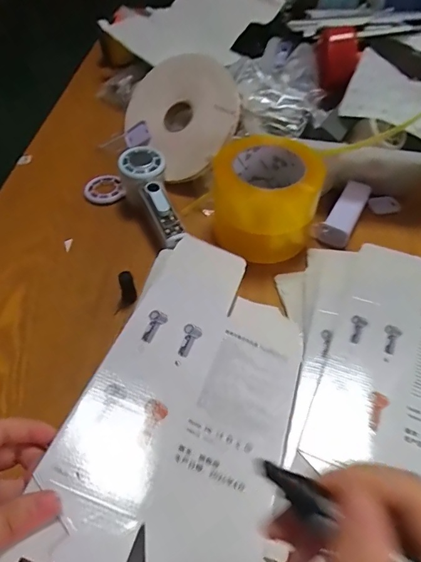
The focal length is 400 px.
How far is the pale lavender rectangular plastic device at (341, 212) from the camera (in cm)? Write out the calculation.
Endpoints: (358, 182), (327, 246)
Actual size ~ 8.8 cm
Apparent size = sqrt((358 - 327)**2 + (246 - 182)**2) = 71 px
Depth = focal length * actual size / apparent size = 400 * 8.8 / 71 = 49.6 cm
